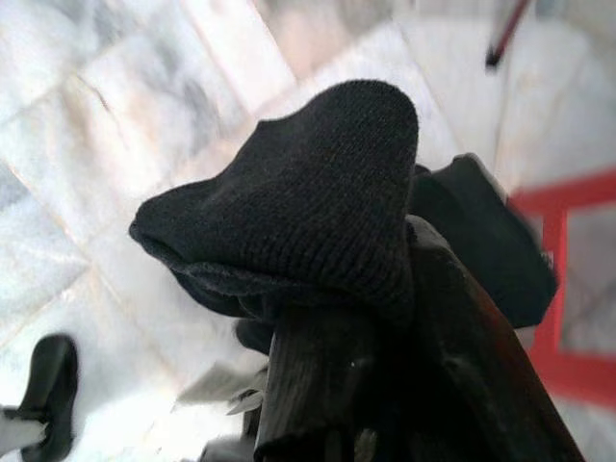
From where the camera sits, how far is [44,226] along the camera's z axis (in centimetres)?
66.7

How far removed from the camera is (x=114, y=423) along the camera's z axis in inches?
24.55

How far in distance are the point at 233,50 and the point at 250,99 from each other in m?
0.104

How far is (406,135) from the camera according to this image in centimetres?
7.3

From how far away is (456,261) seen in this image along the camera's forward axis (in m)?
0.067

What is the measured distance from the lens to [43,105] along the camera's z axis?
0.705 meters

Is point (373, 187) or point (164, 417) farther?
point (164, 417)

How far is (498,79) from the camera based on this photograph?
0.754 m

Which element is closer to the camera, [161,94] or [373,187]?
[373,187]

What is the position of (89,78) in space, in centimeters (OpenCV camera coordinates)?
(-40.5, -27.2, 71.5)

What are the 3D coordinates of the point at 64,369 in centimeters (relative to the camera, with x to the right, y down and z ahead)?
(-38.6, 22.5, 60.8)

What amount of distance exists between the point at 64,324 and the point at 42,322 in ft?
0.115

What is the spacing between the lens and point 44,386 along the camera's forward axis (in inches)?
23.36

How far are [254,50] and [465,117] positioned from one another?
1.375 feet

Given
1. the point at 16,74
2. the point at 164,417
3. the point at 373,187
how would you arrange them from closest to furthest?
the point at 373,187 < the point at 164,417 < the point at 16,74

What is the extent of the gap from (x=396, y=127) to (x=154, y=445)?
71.1cm

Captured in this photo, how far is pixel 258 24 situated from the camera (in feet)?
2.436

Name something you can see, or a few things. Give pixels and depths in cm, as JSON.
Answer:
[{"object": "dark knitted garment", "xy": [309, 201], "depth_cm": 6.0}]
